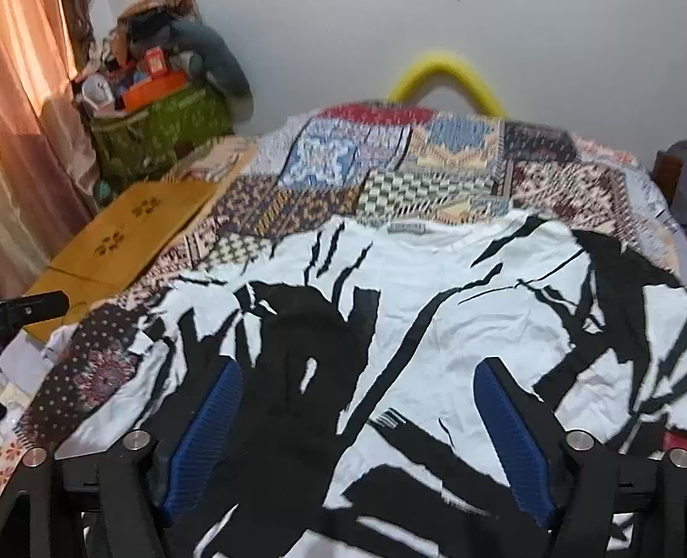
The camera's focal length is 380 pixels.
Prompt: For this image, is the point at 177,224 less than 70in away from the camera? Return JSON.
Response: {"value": true}

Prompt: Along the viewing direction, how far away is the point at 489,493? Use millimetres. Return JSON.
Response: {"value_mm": 212}

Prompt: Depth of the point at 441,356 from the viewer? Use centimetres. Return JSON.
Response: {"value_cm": 28.4}

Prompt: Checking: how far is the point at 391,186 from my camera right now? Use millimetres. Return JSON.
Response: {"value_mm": 584}

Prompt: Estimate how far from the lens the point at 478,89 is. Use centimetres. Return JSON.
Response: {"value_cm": 123.8}

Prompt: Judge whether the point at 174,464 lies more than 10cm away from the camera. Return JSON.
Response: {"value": false}

